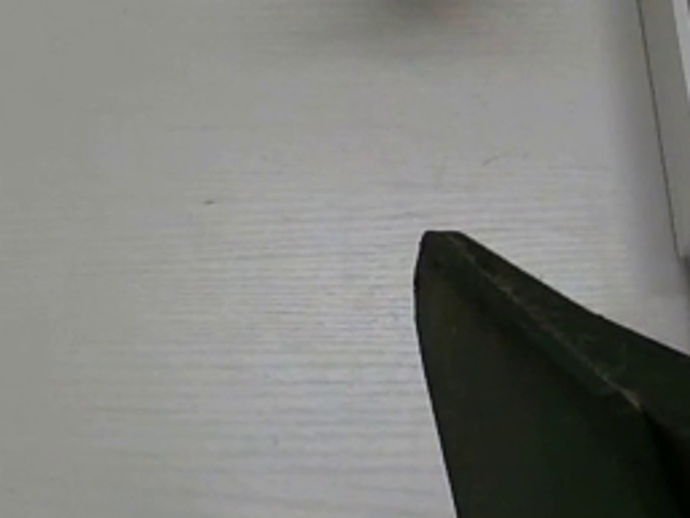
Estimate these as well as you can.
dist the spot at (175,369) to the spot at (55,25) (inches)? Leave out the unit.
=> 5.7
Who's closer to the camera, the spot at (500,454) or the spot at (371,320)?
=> spot at (500,454)
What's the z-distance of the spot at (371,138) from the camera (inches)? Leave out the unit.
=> 15.1
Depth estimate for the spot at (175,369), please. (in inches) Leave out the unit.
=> 14.0
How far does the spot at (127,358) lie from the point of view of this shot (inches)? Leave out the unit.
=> 14.1
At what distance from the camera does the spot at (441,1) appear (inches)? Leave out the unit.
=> 15.8
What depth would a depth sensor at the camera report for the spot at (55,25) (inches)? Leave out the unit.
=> 15.6
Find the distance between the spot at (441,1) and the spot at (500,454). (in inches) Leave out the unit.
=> 12.1
